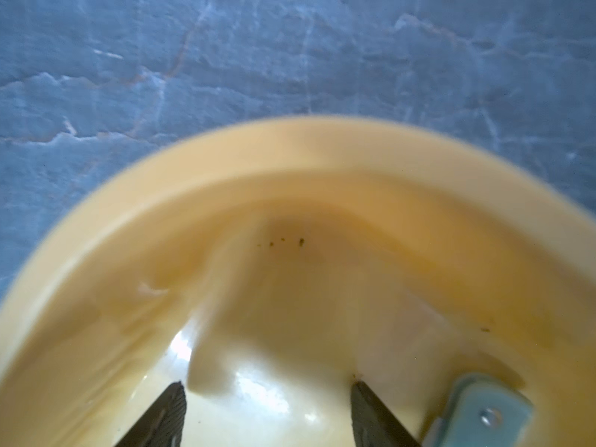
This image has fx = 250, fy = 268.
Estimate the distance that separates the point at (264, 254) and the point at (24, 99).
A: 0.110 m
B: 0.053 m
Answer: A
The point at (328, 27) is how far from the camera?
A: 0.172 m
B: 0.092 m
C: 0.049 m
Answer: B
What depth does the camera see the point at (24, 99) at?
A: 0.042 m
B: 0.086 m
Answer: B
What's the distance to the point at (372, 250) from the camera position?
A: 0.041 m
B: 0.147 m
C: 0.096 m
D: 0.063 m
Answer: C
How far is the point at (103, 95) to the point at (501, 434)?
A: 0.365 m
B: 0.096 m
C: 0.187 m
D: 0.049 m
Answer: C
Depth estimate for the point at (264, 254), please.
A: 0.054 m
B: 0.094 m
C: 0.031 m
D: 0.018 m
Answer: B
More than 0.21 m between the camera and the point at (203, 391)?
A: Yes
B: No
Answer: B
